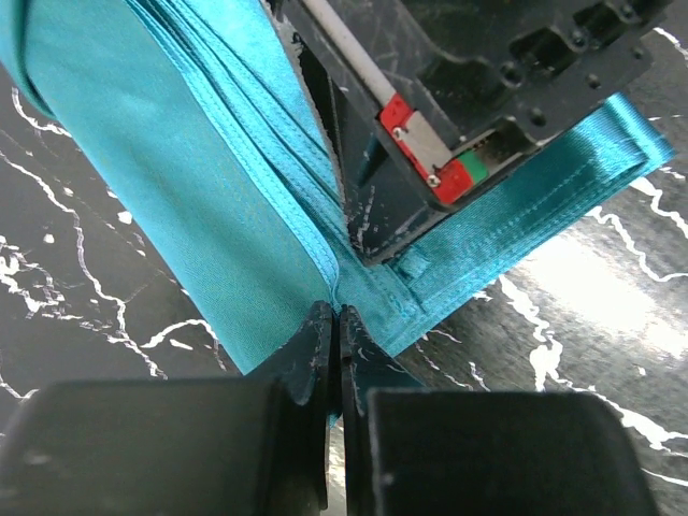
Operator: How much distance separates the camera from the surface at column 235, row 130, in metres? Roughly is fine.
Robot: 0.17 meters
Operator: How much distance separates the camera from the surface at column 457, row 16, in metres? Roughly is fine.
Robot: 0.06 meters
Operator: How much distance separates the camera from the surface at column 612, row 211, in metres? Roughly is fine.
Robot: 0.14 meters
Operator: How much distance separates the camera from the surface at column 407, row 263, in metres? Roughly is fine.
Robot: 0.16 meters
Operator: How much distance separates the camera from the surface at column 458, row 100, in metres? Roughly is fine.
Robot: 0.06 meters
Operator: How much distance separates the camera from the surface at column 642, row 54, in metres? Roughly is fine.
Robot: 0.09 meters
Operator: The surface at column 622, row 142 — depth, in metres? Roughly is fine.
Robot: 0.12 meters
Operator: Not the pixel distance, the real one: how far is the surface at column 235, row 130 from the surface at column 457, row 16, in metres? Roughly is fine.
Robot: 0.12 meters
